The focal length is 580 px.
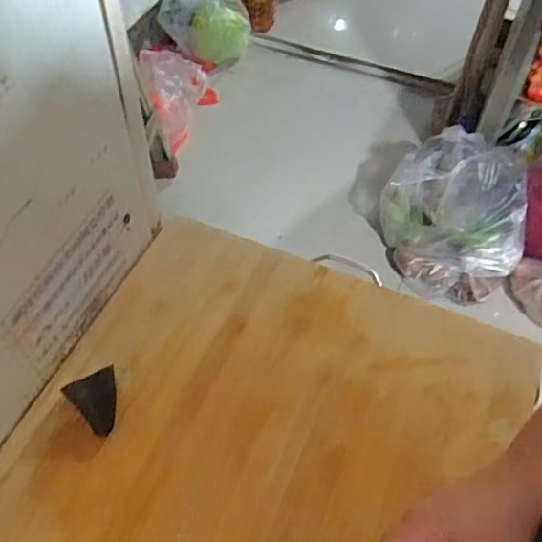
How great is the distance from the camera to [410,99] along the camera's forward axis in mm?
1856

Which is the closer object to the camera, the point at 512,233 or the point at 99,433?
the point at 99,433

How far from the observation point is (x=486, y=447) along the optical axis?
472 mm

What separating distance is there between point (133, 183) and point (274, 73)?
1472 millimetres

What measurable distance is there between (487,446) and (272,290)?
23.2 centimetres

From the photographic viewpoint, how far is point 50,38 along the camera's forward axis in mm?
377

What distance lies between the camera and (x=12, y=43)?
1.150ft

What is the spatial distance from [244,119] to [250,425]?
147.9 cm

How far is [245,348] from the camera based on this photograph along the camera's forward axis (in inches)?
20.81

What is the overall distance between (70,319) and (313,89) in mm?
1526

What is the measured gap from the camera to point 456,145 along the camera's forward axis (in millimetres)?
1342

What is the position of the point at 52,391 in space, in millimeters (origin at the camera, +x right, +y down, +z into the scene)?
(-183, 101, 492)

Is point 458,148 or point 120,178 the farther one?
point 458,148

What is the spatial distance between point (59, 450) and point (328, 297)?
26.8 centimetres

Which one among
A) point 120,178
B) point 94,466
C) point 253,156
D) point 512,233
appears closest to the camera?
point 94,466

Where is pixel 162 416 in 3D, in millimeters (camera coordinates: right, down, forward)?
(-89, 119, 482)

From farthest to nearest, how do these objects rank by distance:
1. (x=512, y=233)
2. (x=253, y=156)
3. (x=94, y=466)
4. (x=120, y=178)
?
(x=253, y=156), (x=512, y=233), (x=120, y=178), (x=94, y=466)

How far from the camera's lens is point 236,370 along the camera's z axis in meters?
0.515

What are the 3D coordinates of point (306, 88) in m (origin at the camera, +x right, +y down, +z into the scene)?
(0.114, -0.587, 1.870)

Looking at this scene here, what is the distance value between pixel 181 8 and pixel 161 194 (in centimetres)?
58.0

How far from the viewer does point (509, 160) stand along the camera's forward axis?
126.3 cm

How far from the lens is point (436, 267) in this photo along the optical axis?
1.377 meters

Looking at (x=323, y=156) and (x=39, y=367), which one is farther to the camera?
(x=323, y=156)
